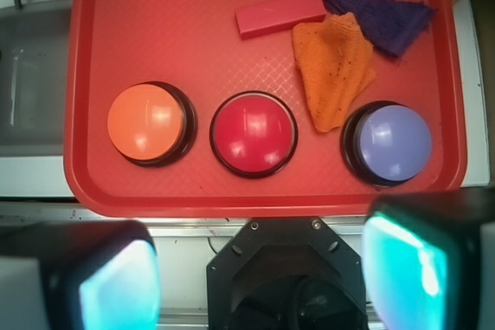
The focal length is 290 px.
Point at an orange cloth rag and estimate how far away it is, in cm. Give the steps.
Location: (333, 54)
Edges: (324, 21), (349, 108)
Apparent size = √((349 − 324)² + (108 − 21)²) = 91 px
True size ≈ 8.4 cm
Depth = focal length × true size ÷ apparent size = 290 × 8.4 ÷ 91 = 26.8 cm
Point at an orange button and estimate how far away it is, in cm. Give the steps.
Location: (147, 123)
Edges: (118, 96), (171, 149)
Apparent size = √((171 − 118)² + (149 − 96)²) = 75 px
True size ≈ 7.2 cm
Depth = focal length × true size ÷ apparent size = 290 × 7.2 ÷ 75 = 27.8 cm
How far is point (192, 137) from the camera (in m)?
0.288
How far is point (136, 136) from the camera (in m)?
0.262
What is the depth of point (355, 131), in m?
0.271
